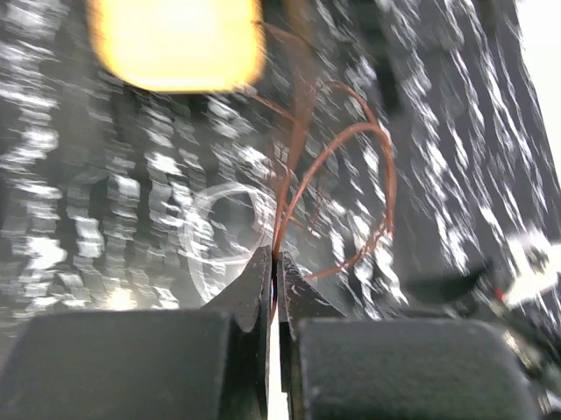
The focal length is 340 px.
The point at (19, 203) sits 436 mm from the camera.
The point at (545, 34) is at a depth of 680 mm.
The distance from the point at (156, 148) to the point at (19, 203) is 185 mm.
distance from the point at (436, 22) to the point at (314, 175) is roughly 388 mm
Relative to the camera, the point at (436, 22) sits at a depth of 625 mm.
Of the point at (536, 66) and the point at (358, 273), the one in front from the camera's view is the point at (358, 273).
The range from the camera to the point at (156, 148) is 484 mm.
